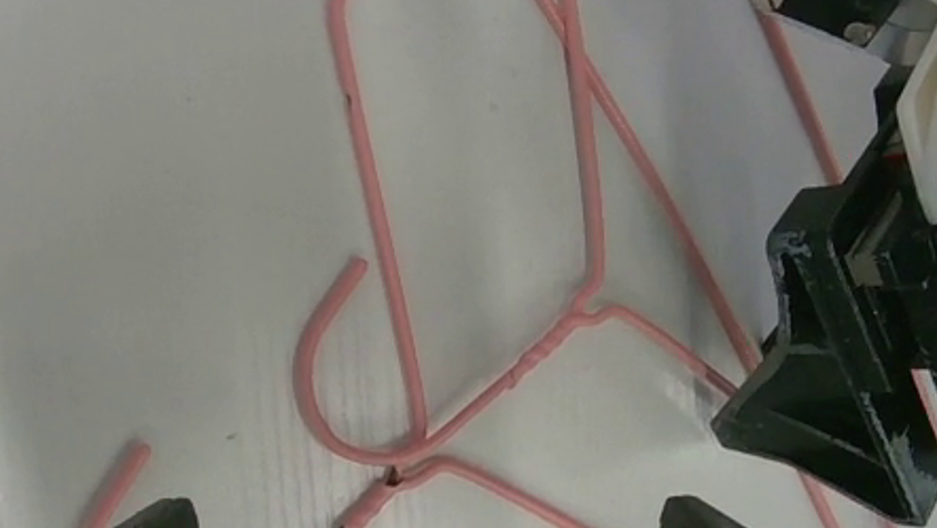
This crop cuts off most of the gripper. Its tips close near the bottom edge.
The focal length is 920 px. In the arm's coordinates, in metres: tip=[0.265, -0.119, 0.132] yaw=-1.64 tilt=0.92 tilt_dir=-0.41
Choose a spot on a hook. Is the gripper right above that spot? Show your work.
Hook: pixel (306, 367)
Where the gripper would land: (259, 451)
Gap right in the picture ≈ 0.014 m
Gap up in the picture ≈ 0.024 m
Picture right, in the arm's axes = (cos(yaw), sin(yaw)) = (cos(-1.64), sin(-1.64)) = (-0.069, -0.998)
Picture up, in the arm's axes = (-sin(yaw), cos(yaw)) = (0.998, -0.069)
Move = gap right · picture right + gap up · picture up = 0.014 · (-0.069, -0.998) + 0.024 · (0.998, -0.069) = (0.023, -0.016) m
Target = tip + move = (0.265, -0.119) + (0.023, -0.016) = (0.288, -0.135) m
Length of the move = √(0.023² + (-0.016)²) = 0.028 m
Lined up (within 0.02 m)? 0.028 ≥ 0.02, so no
